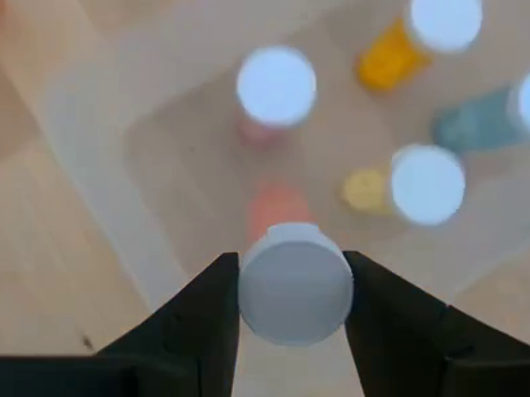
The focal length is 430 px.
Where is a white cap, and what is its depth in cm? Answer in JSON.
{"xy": [295, 276], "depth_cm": 9.3}
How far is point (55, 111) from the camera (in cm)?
19.4
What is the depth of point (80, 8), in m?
0.196
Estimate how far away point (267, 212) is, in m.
0.199
